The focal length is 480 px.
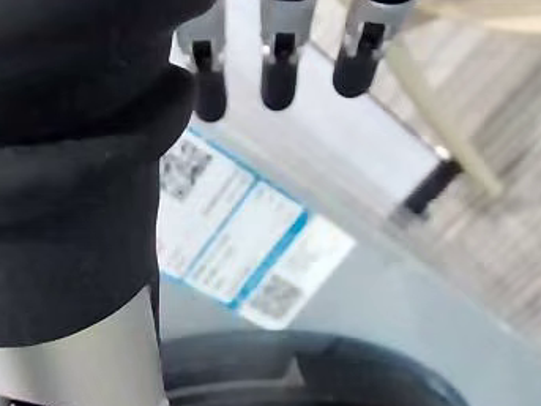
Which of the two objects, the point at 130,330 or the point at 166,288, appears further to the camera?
the point at 166,288

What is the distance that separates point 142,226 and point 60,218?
0.01 meters

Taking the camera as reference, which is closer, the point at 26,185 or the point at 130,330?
the point at 26,185

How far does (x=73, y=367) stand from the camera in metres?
0.08

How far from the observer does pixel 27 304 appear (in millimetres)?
69

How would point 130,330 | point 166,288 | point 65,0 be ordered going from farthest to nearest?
point 166,288 > point 130,330 > point 65,0

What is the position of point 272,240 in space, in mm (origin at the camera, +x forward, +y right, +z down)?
(227, 1, 17)

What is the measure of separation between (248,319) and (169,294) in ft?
0.14

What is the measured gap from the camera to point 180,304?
0.22m

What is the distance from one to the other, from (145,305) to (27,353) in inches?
0.75

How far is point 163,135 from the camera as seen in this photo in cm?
6.7

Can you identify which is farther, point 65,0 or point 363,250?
point 363,250

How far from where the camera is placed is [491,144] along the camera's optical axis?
0.87 m

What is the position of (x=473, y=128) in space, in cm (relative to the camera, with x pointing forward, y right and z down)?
(89.7, 38.6, -14.2)

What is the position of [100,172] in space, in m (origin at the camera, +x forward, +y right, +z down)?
(0.060, -0.022, -0.004)

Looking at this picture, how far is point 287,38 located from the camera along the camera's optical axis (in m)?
0.15

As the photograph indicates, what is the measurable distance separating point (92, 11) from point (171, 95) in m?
0.02

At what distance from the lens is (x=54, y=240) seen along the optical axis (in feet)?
0.21

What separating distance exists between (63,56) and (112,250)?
0.101 ft

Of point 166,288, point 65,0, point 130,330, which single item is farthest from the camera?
point 166,288

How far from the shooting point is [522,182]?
824 mm

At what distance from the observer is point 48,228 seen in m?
0.06
